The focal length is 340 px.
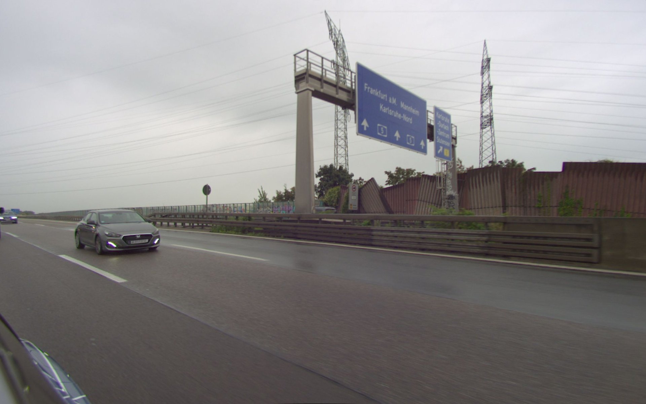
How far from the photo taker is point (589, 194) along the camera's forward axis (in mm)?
24747

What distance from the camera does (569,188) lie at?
25.7m

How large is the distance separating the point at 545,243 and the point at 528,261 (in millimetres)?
645

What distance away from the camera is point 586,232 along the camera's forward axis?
801 centimetres

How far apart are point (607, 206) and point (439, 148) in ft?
40.1

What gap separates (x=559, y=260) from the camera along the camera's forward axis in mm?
8417

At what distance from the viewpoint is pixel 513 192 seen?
28478 mm

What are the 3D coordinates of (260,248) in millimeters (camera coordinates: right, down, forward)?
(-2061, 1663, 12141)

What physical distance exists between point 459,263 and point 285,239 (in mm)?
7877

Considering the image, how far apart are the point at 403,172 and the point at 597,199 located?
20357 millimetres

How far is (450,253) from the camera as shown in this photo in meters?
10.3

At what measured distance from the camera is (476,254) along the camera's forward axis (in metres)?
9.89

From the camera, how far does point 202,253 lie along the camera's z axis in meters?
11.0

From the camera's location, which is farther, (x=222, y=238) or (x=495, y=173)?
(x=495, y=173)

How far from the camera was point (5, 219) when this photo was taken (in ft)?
140

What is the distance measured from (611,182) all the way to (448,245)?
21.8 metres

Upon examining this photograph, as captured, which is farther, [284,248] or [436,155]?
[436,155]

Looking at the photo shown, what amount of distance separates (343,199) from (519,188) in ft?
57.4

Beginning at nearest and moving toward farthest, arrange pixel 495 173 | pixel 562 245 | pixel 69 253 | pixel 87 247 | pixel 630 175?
pixel 562 245 → pixel 69 253 → pixel 87 247 → pixel 630 175 → pixel 495 173

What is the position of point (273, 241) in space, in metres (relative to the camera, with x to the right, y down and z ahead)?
(-2.00, 1.78, 15.14)

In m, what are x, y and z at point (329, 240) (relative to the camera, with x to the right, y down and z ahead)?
(0.46, 1.54, 13.55)

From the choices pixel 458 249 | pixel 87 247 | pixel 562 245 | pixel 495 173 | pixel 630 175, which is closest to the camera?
pixel 562 245

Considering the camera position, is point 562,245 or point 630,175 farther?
point 630,175
